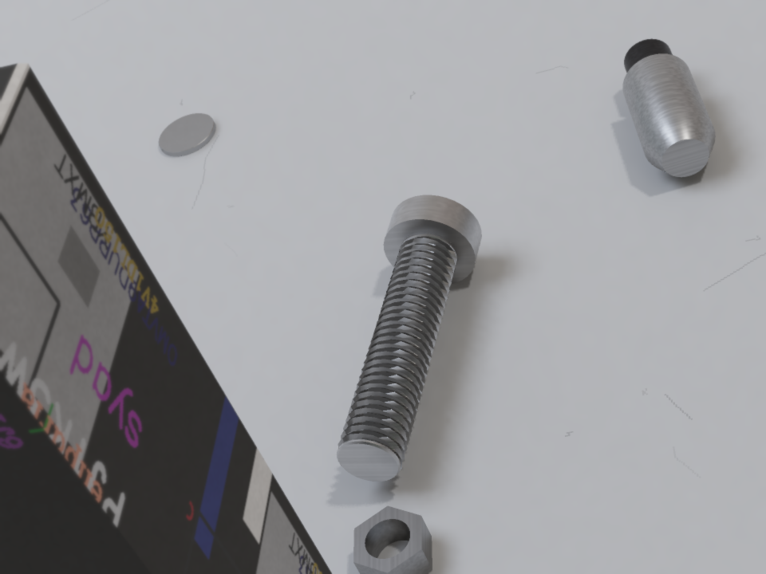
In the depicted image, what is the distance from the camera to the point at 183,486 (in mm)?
202

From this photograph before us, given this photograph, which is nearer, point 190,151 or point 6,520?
point 6,520

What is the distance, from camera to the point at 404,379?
0.35 meters

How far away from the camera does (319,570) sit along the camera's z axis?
248 millimetres

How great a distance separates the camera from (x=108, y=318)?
0.19 m

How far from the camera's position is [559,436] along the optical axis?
344 millimetres

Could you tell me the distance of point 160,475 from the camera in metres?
0.20

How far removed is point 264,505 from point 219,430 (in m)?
0.02

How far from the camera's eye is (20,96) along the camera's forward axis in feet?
0.58

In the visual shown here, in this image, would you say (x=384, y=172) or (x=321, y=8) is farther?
(x=321, y=8)

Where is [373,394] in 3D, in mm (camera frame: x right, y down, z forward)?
(-2, 25, 346)

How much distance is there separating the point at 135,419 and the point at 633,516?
6.30 inches

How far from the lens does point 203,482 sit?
20.9 centimetres

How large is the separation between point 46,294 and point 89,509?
2.7 centimetres

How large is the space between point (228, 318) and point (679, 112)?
13.6 cm

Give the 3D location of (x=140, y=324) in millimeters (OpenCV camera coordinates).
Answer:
(-33, 5, 198)

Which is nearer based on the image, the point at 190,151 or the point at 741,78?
the point at 741,78
